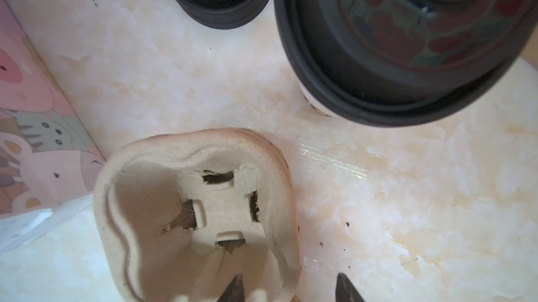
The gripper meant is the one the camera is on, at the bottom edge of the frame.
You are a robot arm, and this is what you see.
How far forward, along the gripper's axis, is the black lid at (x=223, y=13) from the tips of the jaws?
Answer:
Close to 12.2 cm.
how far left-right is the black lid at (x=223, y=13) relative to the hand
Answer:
That's 4.7 cm left.
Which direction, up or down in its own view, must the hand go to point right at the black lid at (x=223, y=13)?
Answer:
Needs to go up.
